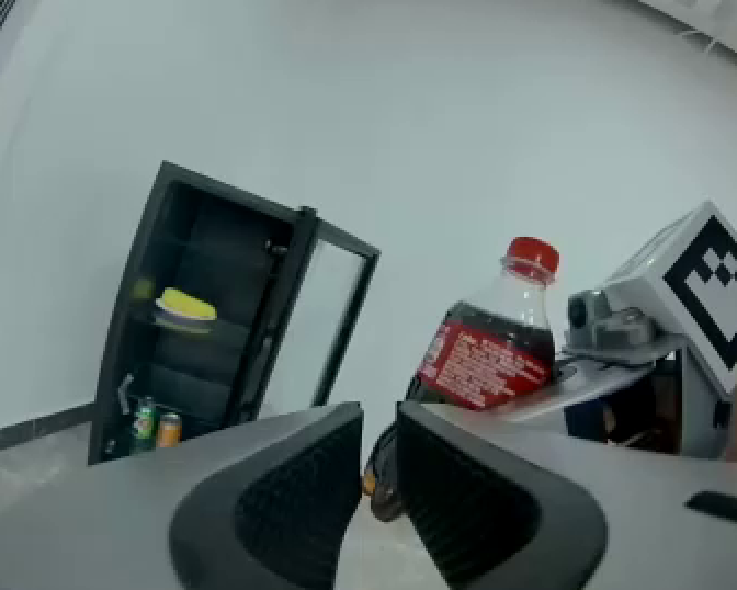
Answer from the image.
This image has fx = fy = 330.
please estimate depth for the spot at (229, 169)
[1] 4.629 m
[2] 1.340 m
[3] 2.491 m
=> 2
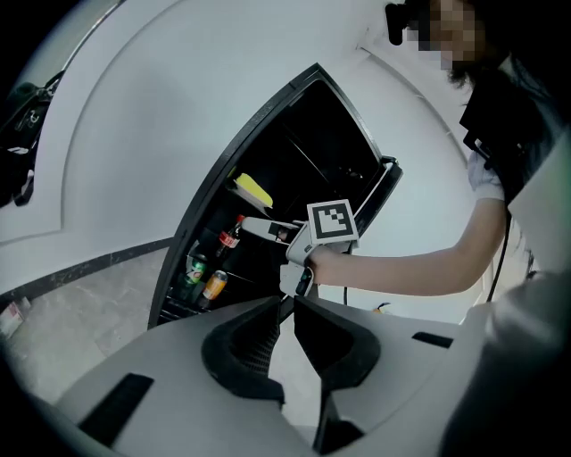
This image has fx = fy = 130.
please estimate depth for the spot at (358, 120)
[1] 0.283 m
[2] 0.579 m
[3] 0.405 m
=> 1
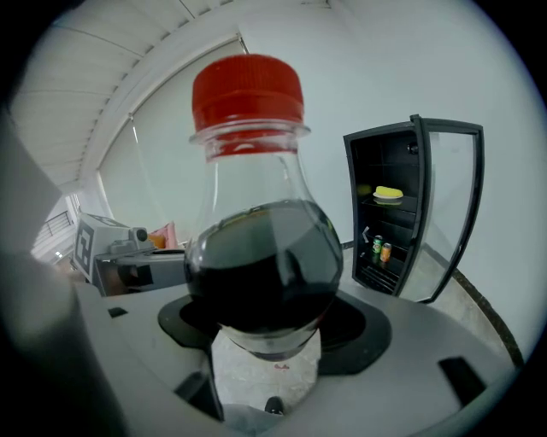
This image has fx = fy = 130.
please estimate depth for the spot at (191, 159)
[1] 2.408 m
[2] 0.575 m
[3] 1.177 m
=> 3
